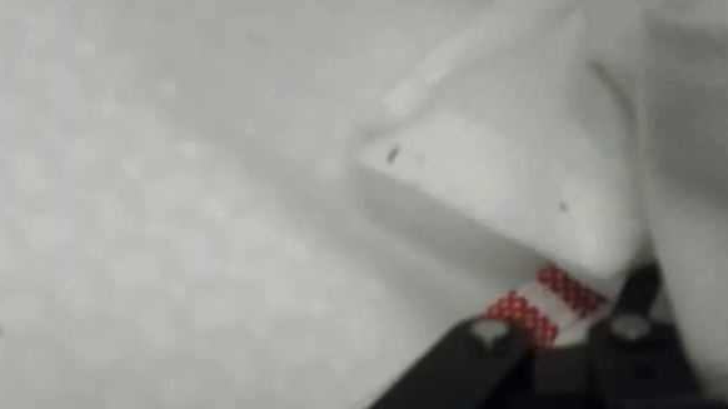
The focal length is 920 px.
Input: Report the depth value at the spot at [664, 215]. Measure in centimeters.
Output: 13.4 centimeters
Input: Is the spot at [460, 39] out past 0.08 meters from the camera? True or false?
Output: true
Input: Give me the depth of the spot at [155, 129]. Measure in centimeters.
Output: 18.5 centimeters
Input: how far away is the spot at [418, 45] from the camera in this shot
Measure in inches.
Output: 6.9 inches
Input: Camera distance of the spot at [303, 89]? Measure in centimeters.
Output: 18.0 centimeters
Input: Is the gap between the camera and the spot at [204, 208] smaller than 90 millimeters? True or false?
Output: false
